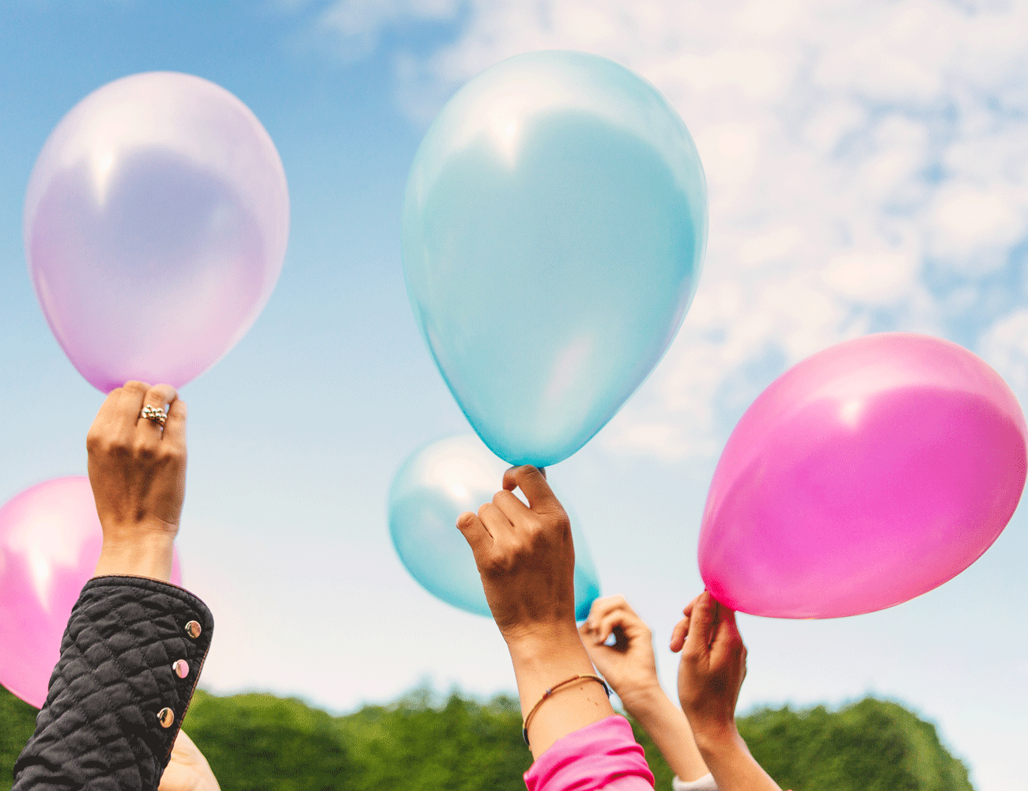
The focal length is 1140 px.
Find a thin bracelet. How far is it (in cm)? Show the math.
Position in the image: (554, 690)
Opposite edges: (521, 728), (599, 676)
Span in the image = √((599 − 521)² + (728 − 676)²) = 94 px
True span ≈ 6.6 cm
Depth = focal length × true span / span in the image = 1140 × 6.6 / 94 = 80.0 cm
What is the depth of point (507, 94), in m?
1.06
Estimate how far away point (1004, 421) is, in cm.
108.9
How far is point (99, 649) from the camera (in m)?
0.74
